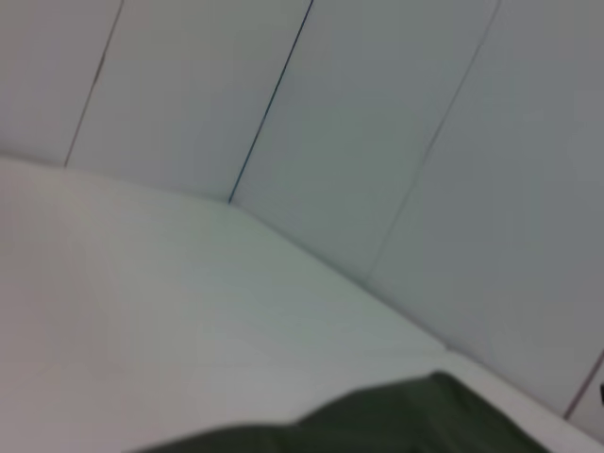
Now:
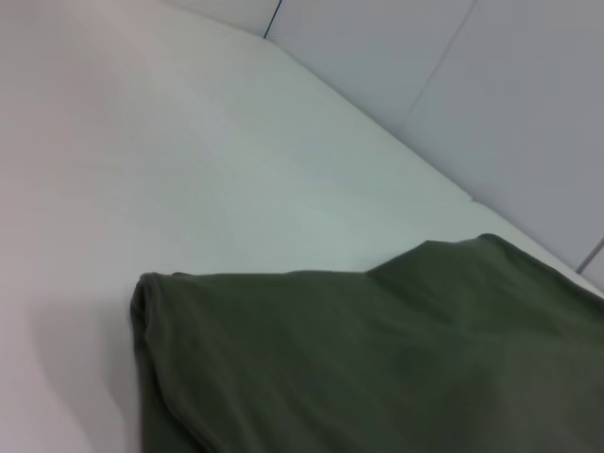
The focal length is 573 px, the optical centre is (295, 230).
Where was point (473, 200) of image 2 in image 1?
[448, 348]
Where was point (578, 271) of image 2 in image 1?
[566, 416]
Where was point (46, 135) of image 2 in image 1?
out of view
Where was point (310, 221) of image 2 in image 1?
[271, 405]
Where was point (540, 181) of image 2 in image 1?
[512, 324]
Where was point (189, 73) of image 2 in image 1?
[147, 250]
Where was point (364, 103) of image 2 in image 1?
[330, 255]
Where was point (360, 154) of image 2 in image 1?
[326, 313]
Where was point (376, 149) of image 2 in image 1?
[343, 304]
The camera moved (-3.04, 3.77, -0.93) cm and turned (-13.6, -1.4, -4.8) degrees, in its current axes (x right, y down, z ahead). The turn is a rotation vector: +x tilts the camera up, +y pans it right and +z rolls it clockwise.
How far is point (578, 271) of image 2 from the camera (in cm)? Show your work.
Same point in image 1: (566, 416)
Lens distortion: small
Without the rotation = (566, 416) rotated by (13.6, 1.4, 4.8) degrees = (559, 297)
Parallax in y = 297 - 271 = 26 px
Pixels from centre = 297 - 230 = 67 px
Depth = (focal length * move down - pixels from centre * move ahead) / parallax = (573 * 3.77 - 67 * (-0.93)) / 26 = (2160.21 - (-62.31)) / 26 = 2222.52 / 26 = 85.5 cm
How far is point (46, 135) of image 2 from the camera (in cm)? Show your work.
Same point in image 1: out of view, so can't triangulate
Depth: about 43.2 cm
